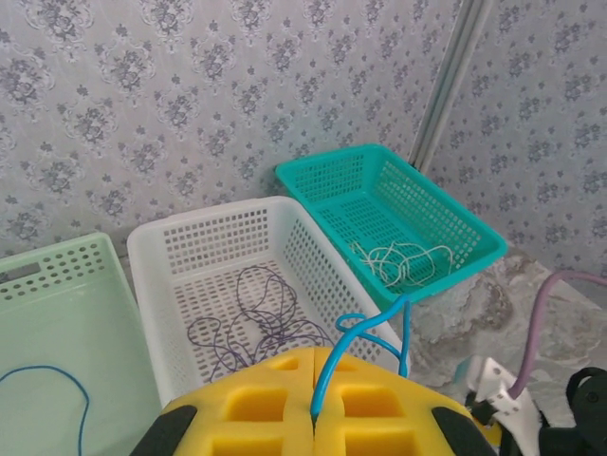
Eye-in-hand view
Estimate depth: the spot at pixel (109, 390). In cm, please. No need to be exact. Its depth is about 45 centimetres.
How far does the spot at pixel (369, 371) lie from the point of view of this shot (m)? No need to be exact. 0.08 metres, roughly.
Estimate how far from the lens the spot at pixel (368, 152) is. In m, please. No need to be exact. Depth: 0.78 metres.
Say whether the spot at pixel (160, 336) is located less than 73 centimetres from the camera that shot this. Yes.
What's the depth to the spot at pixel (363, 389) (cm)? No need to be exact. Close to 7 centimetres.
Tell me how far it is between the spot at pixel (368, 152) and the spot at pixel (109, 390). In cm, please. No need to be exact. Around 61 centimetres, point to point.
